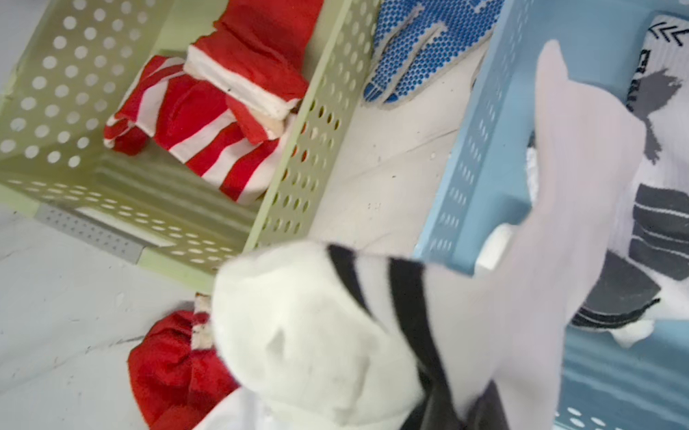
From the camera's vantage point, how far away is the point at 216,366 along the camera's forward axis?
0.35m

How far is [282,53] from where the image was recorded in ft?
1.23

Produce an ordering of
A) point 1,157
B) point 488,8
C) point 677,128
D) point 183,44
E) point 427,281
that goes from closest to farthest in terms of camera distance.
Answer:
point 427,281, point 677,128, point 488,8, point 1,157, point 183,44

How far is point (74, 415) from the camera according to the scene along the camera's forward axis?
1.376 ft

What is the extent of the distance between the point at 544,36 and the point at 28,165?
1.261ft

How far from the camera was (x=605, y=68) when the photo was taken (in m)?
0.30

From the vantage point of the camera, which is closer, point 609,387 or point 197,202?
point 609,387

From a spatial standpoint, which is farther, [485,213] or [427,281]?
[485,213]

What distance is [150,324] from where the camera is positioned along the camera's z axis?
408 mm

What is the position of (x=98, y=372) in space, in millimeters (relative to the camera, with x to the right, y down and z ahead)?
(-172, 104, 418)

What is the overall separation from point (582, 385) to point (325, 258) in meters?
0.27

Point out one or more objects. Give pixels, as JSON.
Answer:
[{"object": "white sock", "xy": [323, 333]}]

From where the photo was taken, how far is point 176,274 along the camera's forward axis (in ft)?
0.99

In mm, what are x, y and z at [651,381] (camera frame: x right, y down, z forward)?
(198, 102, 277)

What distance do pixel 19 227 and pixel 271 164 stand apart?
0.754 ft

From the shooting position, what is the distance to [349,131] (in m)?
0.37

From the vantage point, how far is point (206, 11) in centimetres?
42.1

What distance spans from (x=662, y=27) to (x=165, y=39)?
1.326 ft
